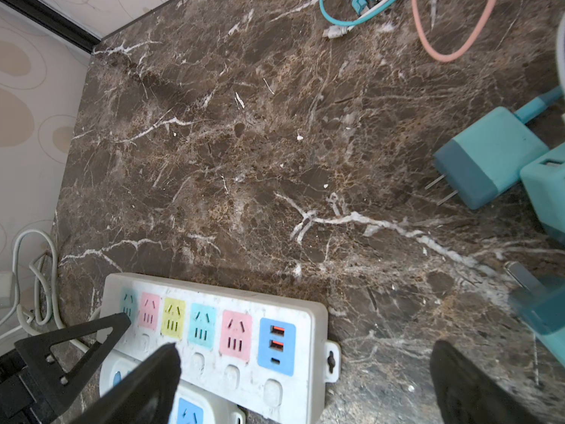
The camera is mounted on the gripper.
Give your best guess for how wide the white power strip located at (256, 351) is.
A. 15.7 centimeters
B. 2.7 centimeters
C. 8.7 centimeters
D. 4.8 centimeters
C
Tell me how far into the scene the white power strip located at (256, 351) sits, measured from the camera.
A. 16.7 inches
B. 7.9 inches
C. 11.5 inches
B
